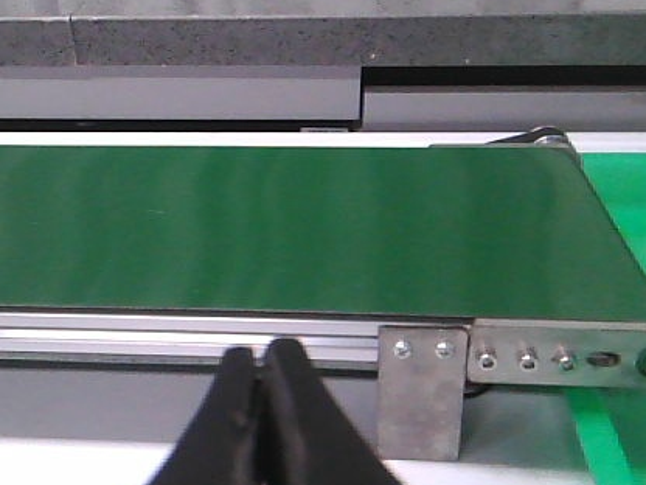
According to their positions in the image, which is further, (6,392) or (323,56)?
(323,56)

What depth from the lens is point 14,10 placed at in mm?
571

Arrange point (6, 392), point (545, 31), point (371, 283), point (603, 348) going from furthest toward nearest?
point (545, 31), point (6, 392), point (371, 283), point (603, 348)

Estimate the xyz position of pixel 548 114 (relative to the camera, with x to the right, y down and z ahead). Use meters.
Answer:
(0.171, -0.098, 0.591)

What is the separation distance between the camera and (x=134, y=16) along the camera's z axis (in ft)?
1.811

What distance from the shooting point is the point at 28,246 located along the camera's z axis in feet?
1.133

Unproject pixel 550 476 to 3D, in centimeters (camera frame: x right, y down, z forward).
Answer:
(9.2, 9.4, 32.6)

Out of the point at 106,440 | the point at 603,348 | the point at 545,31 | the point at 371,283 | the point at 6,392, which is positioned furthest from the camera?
the point at 545,31

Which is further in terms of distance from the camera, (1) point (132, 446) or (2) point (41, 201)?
(2) point (41, 201)

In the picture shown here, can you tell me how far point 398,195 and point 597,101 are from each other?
0.274 metres

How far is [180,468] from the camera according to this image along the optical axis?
0.265ft

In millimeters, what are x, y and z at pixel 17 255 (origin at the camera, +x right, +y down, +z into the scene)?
(-139, 6, 339)

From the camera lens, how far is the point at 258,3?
577 millimetres

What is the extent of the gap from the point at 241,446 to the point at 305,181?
0.314 m

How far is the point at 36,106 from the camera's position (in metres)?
0.604

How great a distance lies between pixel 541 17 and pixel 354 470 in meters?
0.516

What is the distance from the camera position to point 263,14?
552 millimetres

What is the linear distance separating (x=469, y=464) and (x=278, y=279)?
0.111 meters

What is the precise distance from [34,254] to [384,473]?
0.966 feet

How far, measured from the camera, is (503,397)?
14.31 inches

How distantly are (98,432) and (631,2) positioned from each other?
465 mm

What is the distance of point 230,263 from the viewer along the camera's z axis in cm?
33.2
